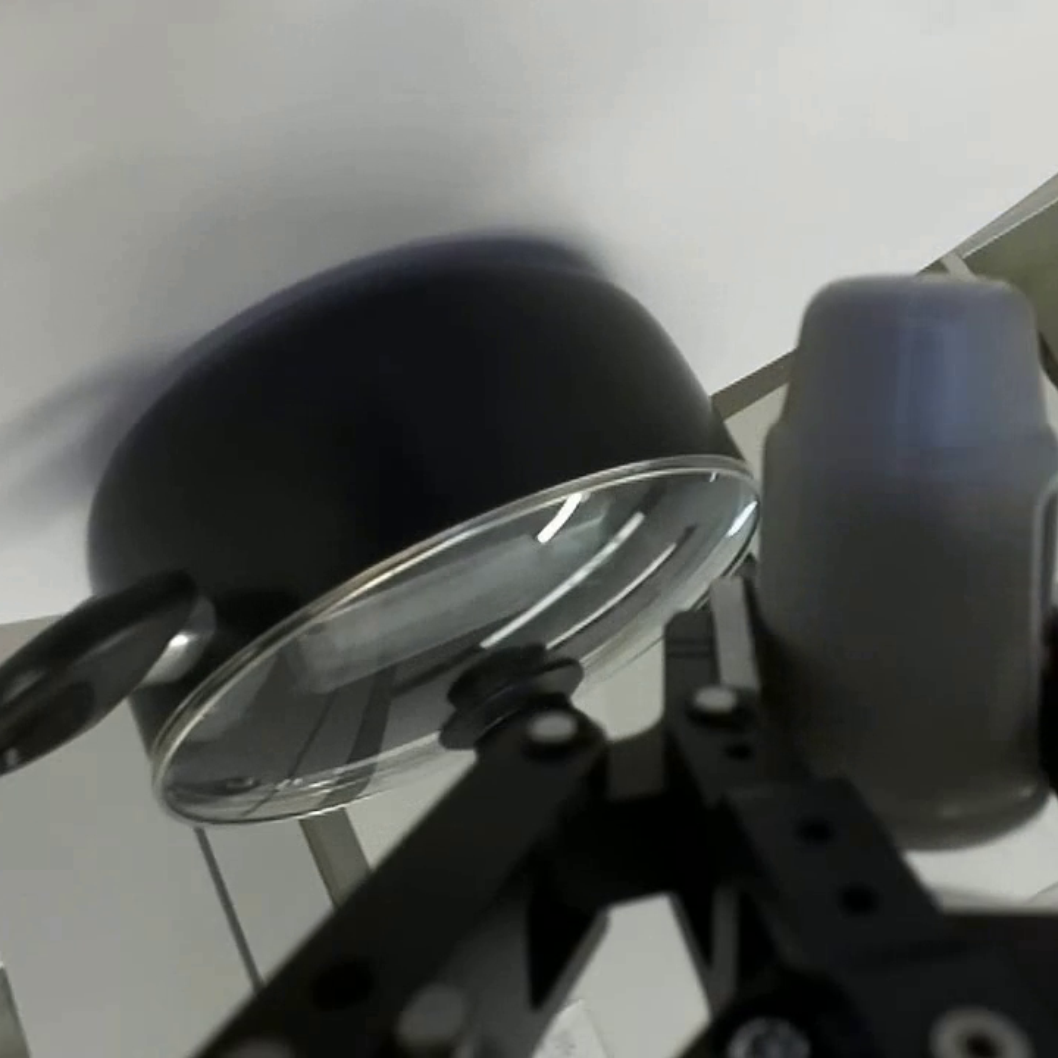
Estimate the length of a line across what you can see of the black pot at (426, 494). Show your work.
Real size ≈ 18.6 cm
Edge pixels: (189, 358), (414, 771)
Apparent size = √((414 − 189)² + (771 − 358)²) = 470 px
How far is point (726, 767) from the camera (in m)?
0.12
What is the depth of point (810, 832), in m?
0.10
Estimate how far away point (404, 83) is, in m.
0.30
